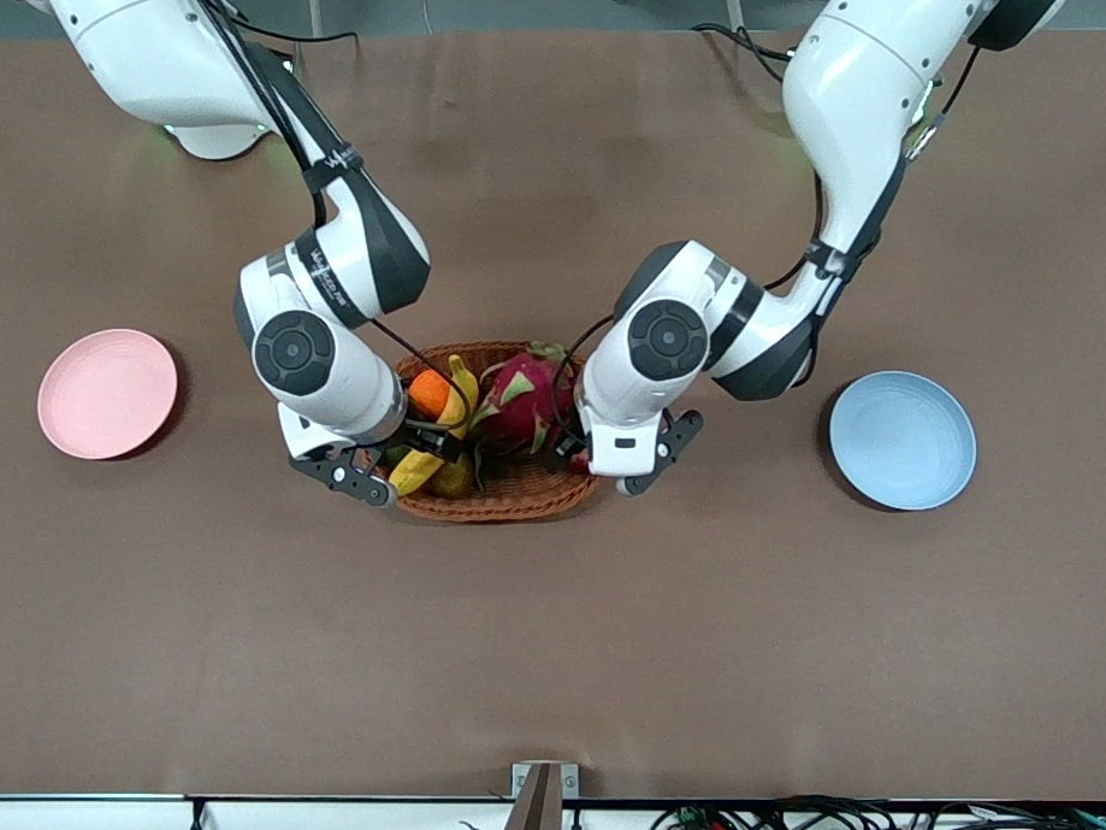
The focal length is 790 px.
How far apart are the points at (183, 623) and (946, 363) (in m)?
1.12
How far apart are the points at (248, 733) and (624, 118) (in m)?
1.06
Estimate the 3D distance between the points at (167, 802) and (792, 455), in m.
0.92
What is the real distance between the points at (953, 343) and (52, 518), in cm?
130.1
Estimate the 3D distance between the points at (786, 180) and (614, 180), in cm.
27.5
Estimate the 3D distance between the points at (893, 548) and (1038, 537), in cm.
19.4
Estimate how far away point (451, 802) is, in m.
0.97
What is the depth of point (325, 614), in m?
1.04
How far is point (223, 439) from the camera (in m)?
1.13
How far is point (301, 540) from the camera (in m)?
1.08
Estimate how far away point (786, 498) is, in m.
1.08
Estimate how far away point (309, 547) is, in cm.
107.4
